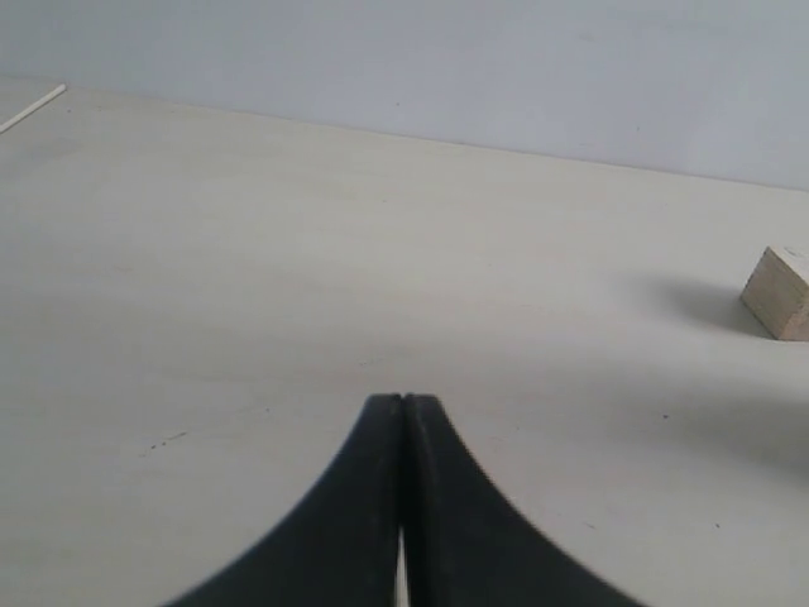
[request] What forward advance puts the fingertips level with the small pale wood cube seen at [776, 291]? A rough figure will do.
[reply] approximately 32 cm
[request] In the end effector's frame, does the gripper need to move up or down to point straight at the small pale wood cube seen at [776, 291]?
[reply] down
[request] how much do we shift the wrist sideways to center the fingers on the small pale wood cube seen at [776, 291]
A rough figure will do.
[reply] right: 27 cm
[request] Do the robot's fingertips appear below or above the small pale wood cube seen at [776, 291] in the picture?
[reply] below
